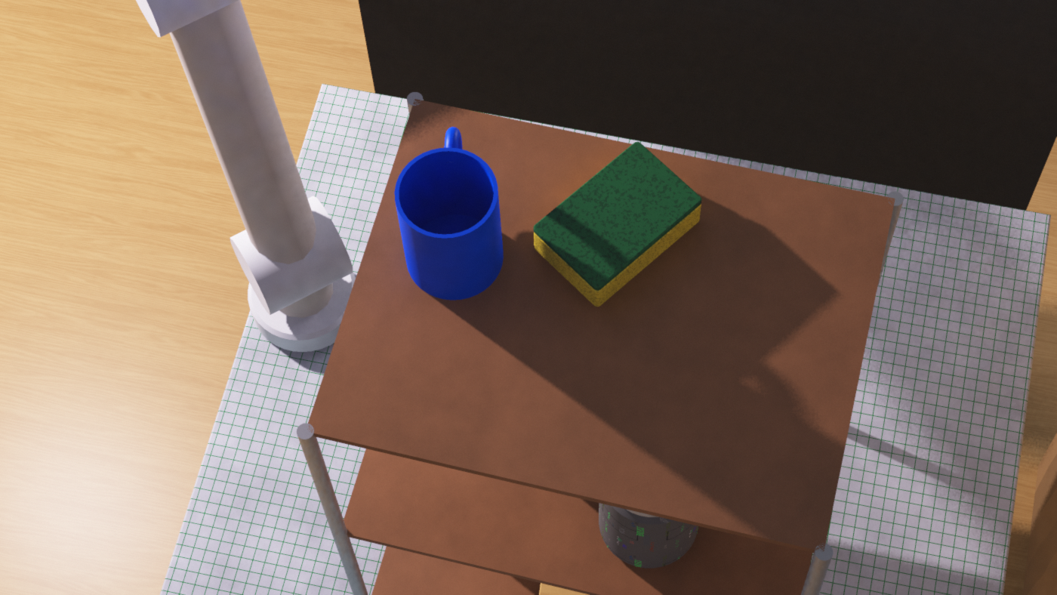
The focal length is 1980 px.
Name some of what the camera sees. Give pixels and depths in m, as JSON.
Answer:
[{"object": "mug", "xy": [450, 207], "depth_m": 1.474}]

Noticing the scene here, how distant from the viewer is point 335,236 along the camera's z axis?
5.989ft

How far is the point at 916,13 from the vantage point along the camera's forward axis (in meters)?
1.99

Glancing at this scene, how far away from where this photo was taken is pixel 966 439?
1870mm

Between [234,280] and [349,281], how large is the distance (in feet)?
2.65

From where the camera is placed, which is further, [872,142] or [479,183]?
[872,142]

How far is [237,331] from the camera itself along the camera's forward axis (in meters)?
2.67

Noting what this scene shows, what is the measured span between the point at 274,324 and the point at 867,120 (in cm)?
71.5

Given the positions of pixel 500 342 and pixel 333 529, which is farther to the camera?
pixel 333 529

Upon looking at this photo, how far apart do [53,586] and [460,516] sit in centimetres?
107.1

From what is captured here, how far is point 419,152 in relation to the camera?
1.51 m

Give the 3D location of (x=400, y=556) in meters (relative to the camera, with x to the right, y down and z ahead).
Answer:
(-0.118, 0.240, 1.827)

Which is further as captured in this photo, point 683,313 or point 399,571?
point 399,571

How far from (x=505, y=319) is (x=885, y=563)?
555 mm

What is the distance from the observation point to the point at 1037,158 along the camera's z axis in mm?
2176

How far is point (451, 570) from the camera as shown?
182.0cm

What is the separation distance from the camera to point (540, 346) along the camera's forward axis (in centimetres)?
143.9

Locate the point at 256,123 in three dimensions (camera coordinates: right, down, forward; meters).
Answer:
(-0.229, -0.146, 1.663)
